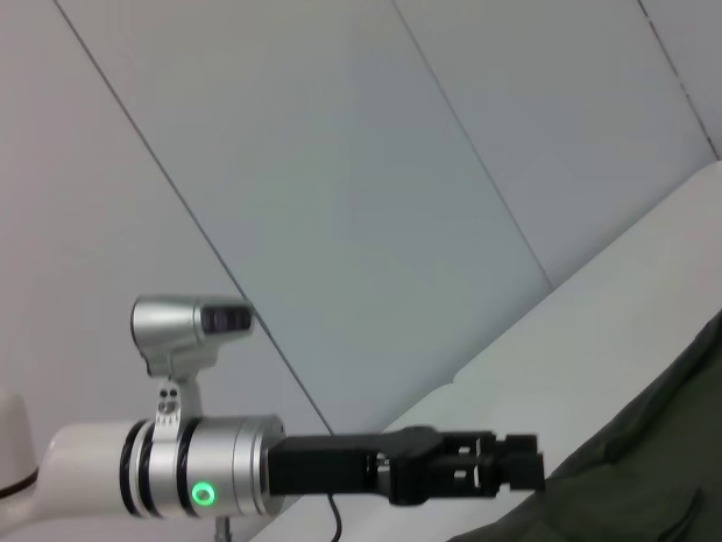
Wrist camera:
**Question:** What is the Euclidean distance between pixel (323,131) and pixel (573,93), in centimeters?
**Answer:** 40.4 cm

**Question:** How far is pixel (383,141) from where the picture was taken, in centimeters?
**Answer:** 92.4 cm

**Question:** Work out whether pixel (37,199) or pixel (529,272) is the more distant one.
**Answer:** pixel (529,272)

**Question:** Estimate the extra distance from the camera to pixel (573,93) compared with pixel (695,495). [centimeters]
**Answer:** 60.5 cm

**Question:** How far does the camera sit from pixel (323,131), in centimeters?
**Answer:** 88.8 cm

